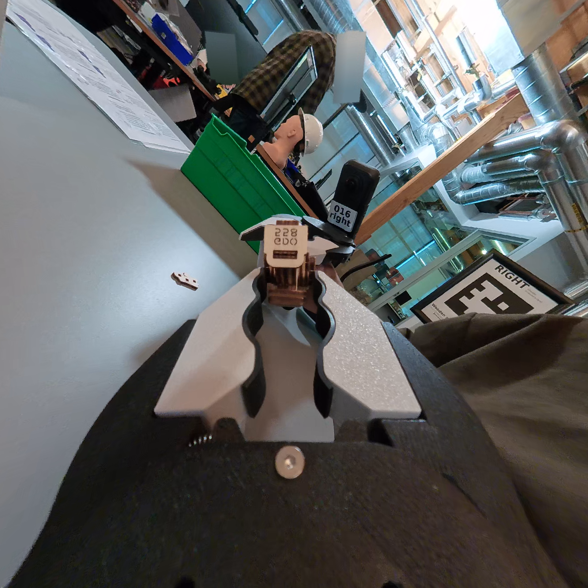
> is the point at [464, 203] behind the point at [223, 314] depth-wise
Answer in JSON.
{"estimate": true}
> In this picture, how far from the camera is the point at [271, 382]? Answer in feet. Answer in JSON.
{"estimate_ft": 0.8}
> Is the point at [452, 107] nearer the camera than the point at [270, 372], or is it the reverse? Answer in JSON.
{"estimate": "point at [270, 372]"}
> Find the depth of the point at [585, 15]. Answer in feet. Answer in JSON.
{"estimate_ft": 6.7}
> distance camera the point at [236, 23]
Answer in feet. Answer in JSON.
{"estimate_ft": 14.7}
> In three-dimensional space, how far apart are the point at [452, 107] and the point at [464, 203]? Answer in feet. Answer in JSON.
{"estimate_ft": 4.1}
